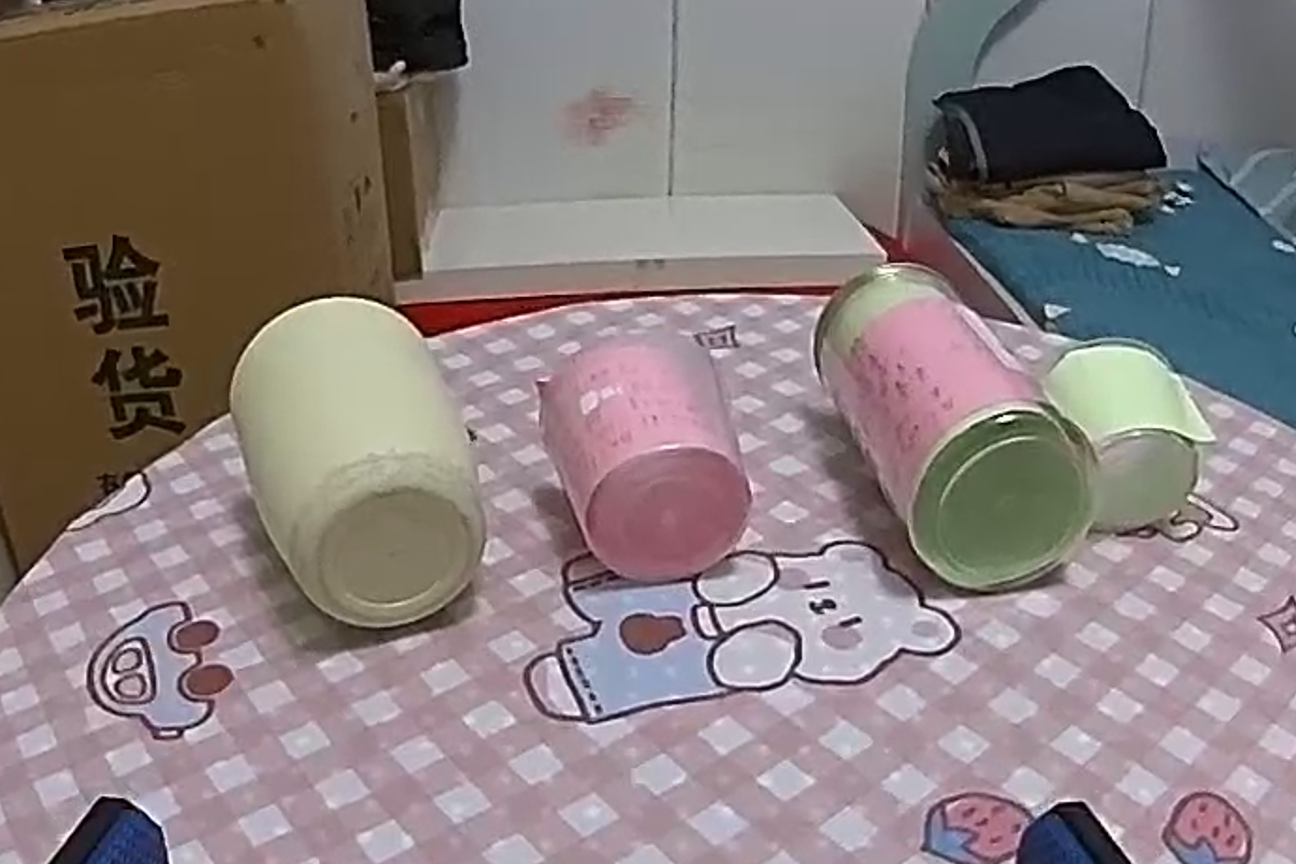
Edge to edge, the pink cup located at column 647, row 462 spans 5.7 cm.
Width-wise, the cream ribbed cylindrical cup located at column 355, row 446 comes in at 7.0 cm.
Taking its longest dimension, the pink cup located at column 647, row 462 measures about 8.6 cm.
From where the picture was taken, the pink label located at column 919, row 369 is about 38.0 cm away.
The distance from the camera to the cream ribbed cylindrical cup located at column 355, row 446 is 33.9 cm.
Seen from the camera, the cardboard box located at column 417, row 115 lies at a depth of 149.9 cm.
